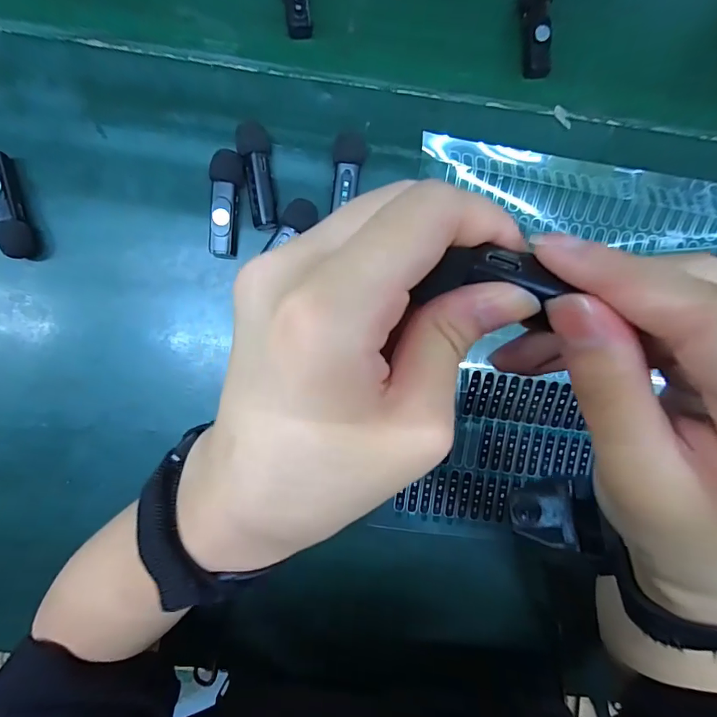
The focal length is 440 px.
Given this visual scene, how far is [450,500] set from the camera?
308 millimetres

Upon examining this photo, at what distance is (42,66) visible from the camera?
271 mm

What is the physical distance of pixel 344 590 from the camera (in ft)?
1.072

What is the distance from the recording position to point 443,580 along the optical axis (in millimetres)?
317

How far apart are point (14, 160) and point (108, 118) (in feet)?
0.212

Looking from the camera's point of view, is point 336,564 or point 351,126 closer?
point 351,126

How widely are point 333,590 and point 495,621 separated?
116mm

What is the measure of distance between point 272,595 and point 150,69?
1.215 ft

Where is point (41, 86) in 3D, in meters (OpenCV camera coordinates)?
(-0.200, -0.170, 0.270)

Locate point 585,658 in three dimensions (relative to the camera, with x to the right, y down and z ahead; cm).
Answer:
(13.3, 17.7, 25.9)

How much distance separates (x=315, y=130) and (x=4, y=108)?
0.645 ft

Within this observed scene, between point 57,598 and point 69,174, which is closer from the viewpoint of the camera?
point 57,598

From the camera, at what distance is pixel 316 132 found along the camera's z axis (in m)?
0.291

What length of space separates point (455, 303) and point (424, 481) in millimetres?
223

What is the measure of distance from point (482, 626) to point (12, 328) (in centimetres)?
37.3

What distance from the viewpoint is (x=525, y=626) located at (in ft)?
0.935

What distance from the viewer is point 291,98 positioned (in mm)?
289

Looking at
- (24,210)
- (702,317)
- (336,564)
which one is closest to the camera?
(702,317)

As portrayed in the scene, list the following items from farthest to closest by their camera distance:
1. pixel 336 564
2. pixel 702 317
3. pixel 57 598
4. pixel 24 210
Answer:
pixel 336 564
pixel 24 210
pixel 57 598
pixel 702 317

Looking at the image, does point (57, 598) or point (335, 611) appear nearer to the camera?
point (57, 598)

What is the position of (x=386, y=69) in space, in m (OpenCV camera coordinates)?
(0.019, -0.204, 0.317)

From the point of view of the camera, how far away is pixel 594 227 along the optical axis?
0.305 meters

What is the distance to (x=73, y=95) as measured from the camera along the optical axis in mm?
272
